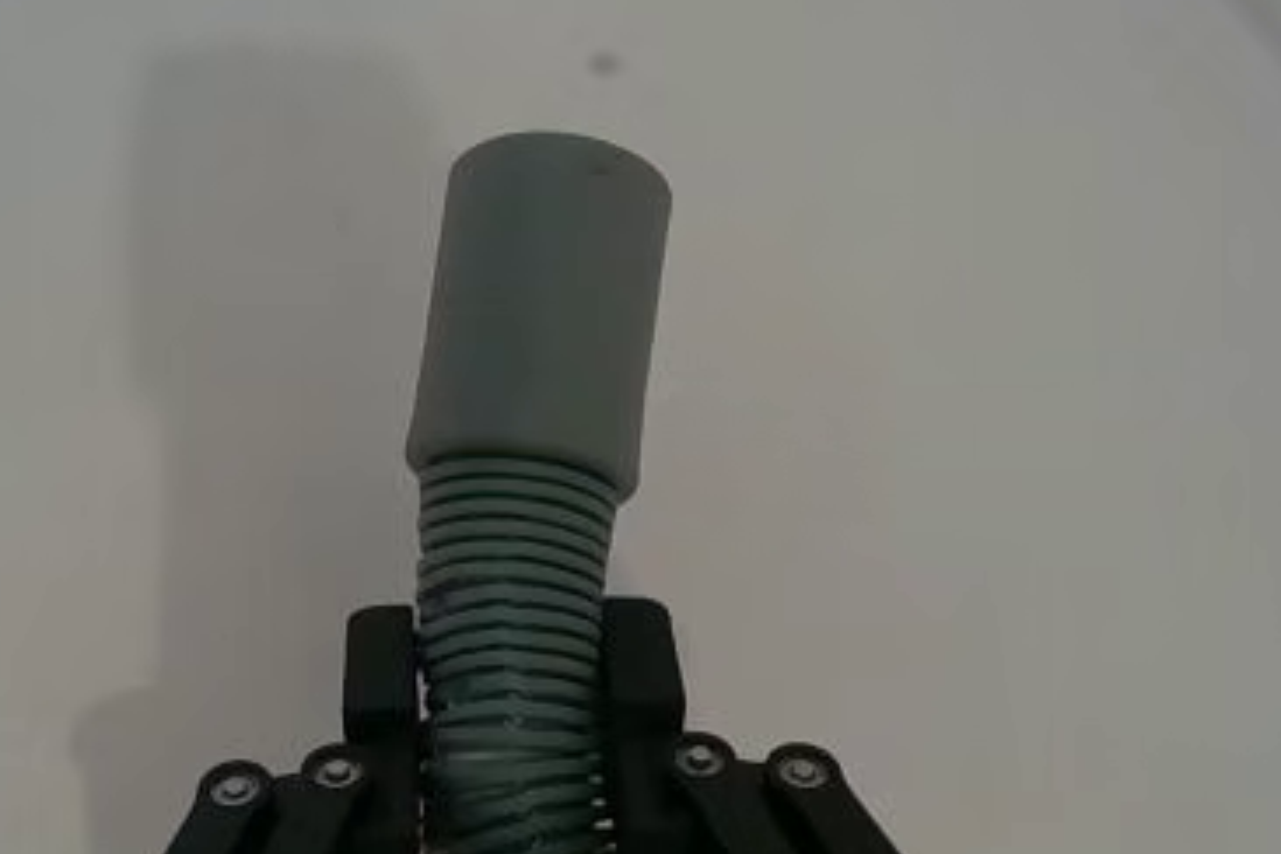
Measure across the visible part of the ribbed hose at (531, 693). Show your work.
Real size ≈ 1.9 cm
Edges: (427, 697), (595, 692)
Size in pixels = sqrt((595 - 427)^2 + (697 - 692)^2) = 168 px
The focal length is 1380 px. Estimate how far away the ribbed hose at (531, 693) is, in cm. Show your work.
Distance = focal length * real size / size in pixels = 1380 * 1.9 / 168 = 15.6 cm
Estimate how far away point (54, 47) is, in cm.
19.6
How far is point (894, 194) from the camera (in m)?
0.22
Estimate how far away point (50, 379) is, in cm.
18.5
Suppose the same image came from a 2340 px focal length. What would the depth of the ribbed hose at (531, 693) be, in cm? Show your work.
Distance = focal length * real size / size in pixels = 2340 * 1.9 / 168 = 26.5 cm
